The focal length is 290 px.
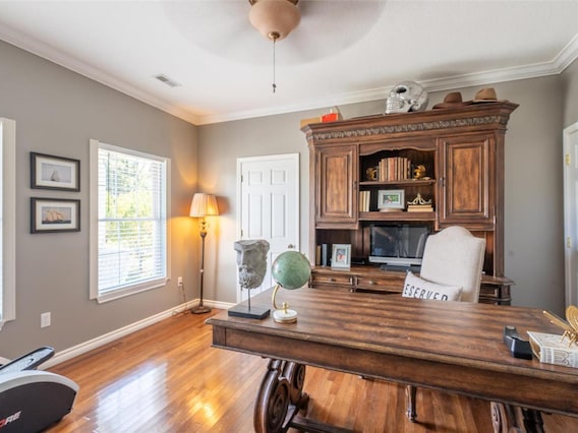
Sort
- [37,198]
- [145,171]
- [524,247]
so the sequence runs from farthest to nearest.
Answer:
[145,171]
[524,247]
[37,198]

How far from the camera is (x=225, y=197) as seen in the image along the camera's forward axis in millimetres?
4148

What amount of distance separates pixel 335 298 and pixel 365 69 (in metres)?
2.28

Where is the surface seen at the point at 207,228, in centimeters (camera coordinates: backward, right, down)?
(-422, -118, 17)

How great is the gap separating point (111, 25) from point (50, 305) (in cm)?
234

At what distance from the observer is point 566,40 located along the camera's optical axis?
2405 mm

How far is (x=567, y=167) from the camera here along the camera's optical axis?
2.70m

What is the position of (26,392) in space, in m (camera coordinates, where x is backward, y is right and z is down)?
(-1.68, -1.52, 1.02)

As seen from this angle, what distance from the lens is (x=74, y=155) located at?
2724 millimetres

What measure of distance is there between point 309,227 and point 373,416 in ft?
6.06

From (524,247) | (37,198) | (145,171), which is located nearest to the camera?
(37,198)

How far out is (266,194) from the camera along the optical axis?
3922 millimetres

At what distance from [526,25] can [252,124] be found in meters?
2.89

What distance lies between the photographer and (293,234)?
3777mm

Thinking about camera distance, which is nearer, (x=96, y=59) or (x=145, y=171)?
(x=96, y=59)

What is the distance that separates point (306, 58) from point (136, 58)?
1.53 m

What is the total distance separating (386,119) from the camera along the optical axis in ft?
9.55

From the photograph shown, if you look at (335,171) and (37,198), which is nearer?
(37,198)

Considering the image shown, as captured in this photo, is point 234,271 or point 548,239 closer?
point 548,239

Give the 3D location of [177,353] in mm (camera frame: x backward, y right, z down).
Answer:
(-2790, -1063, 1305)

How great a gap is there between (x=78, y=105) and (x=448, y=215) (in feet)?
11.9

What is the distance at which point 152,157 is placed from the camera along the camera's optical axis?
3.53 meters

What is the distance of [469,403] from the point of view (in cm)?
205
